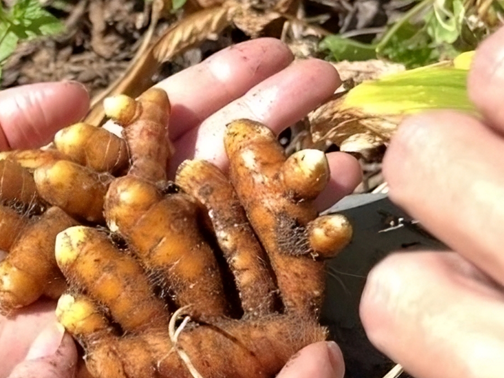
range to the yellow wilted leaf @ x=390, y=104 (cm) ... 55.5
the yellow turmeric root @ x=161, y=255 distance from viewpoint (cm) ... 51.3
